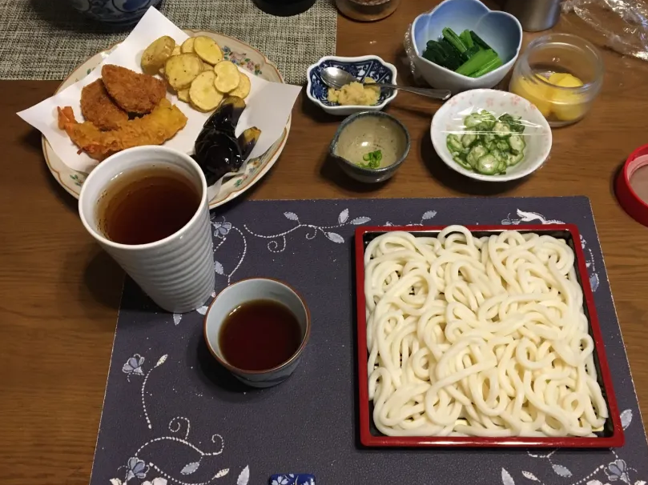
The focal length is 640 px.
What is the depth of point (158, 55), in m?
0.675
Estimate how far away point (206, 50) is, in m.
0.672
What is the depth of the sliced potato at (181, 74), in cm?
66.0
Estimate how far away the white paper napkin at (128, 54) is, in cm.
64.9
